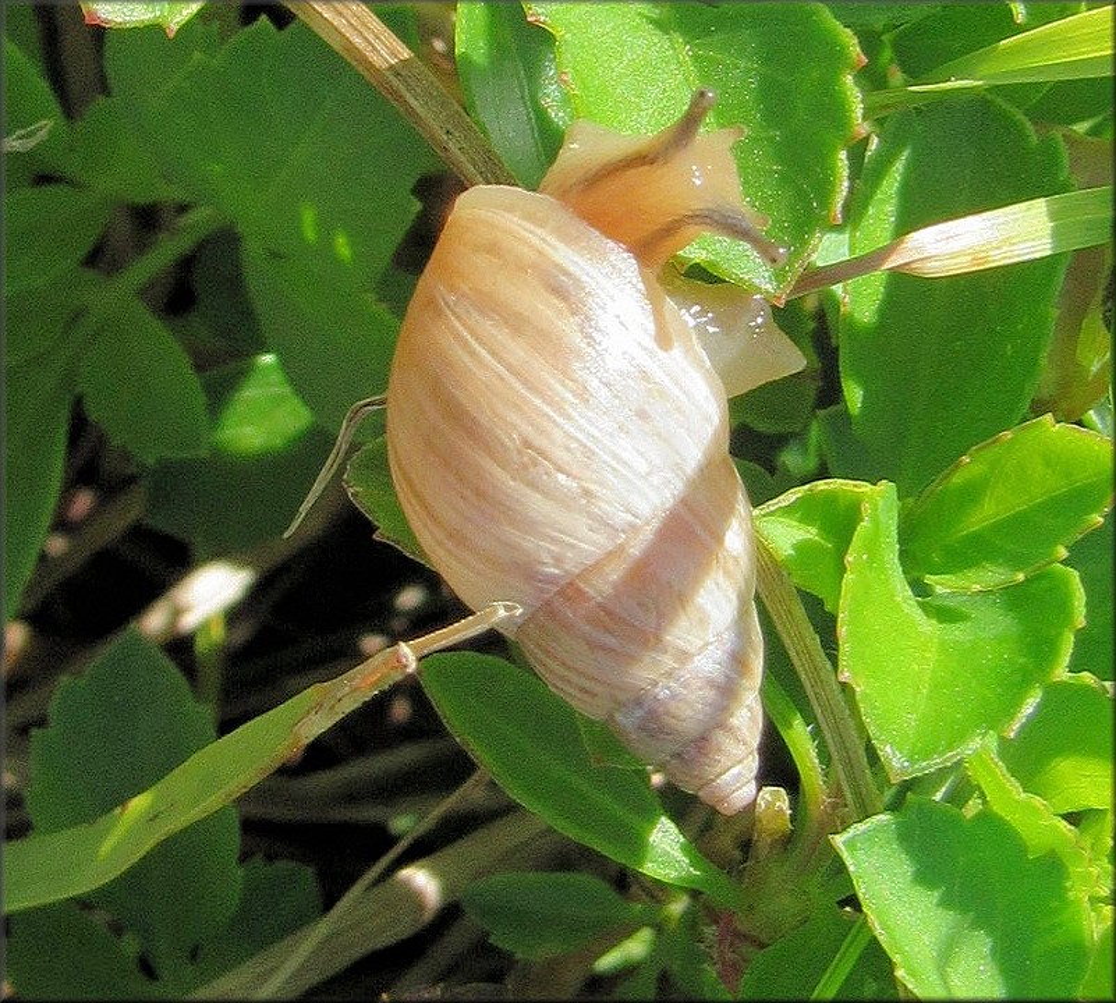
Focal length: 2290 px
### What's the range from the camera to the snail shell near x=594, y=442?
68 mm

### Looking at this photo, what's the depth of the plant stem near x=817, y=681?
73 mm

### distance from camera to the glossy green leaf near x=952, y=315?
76 mm

